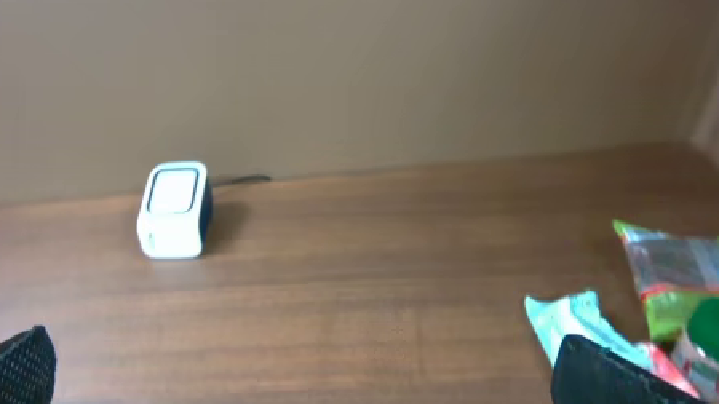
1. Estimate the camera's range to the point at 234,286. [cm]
about 68.0 cm
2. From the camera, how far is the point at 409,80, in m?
about 0.769 m
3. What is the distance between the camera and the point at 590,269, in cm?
about 67.8 cm
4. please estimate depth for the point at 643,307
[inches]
about 24.8 in
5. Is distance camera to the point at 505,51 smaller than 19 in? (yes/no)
no
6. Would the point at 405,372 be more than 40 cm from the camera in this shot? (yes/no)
yes
